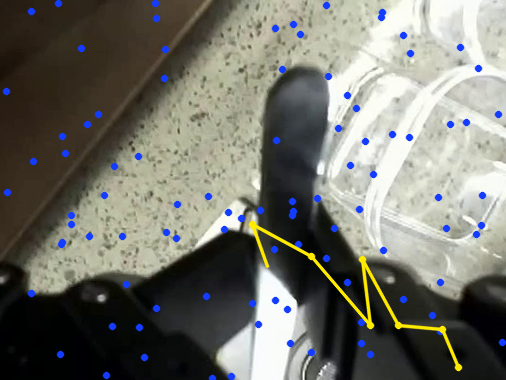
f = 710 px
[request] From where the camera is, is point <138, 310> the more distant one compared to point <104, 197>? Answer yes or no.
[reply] no
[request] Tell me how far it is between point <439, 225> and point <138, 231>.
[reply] 237 millimeters
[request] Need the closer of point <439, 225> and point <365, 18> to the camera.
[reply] point <365, 18>
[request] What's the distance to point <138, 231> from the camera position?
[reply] 459 millimeters
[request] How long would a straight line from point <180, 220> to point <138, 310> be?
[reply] 354 millimeters
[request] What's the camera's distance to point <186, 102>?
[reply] 444 millimeters
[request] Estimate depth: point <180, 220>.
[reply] 469 millimeters
